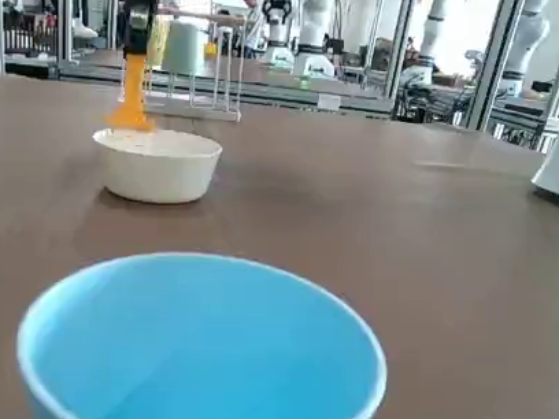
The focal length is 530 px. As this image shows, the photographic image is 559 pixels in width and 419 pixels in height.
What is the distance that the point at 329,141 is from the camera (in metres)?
0.937

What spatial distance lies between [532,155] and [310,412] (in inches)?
42.71

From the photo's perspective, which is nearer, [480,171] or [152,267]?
[152,267]

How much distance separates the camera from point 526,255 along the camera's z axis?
0.484m

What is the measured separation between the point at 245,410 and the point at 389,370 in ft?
0.453

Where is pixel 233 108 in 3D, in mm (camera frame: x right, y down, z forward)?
(-96, -204, 1107)

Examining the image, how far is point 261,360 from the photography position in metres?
0.144

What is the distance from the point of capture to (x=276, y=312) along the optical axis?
0.142 m

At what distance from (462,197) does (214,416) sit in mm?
567

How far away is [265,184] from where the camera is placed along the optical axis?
59.4 centimetres

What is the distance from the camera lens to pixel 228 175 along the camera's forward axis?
1.986ft

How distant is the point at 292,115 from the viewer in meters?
1.203

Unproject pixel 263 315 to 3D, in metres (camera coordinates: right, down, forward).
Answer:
(-0.004, 0.029, 0.144)

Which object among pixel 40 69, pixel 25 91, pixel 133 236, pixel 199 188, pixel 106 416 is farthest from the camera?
pixel 40 69

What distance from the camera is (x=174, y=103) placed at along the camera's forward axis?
3.508 feet

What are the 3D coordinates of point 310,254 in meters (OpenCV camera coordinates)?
(0.023, 0.034, 0.408)

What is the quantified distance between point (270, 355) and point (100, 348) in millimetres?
46

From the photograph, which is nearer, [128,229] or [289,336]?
[289,336]

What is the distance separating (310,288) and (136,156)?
13.53 inches

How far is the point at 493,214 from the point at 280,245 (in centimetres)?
30.3

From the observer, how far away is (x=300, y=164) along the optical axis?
0.717 metres

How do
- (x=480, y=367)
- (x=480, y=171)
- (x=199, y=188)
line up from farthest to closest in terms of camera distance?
1. (x=480, y=171)
2. (x=199, y=188)
3. (x=480, y=367)
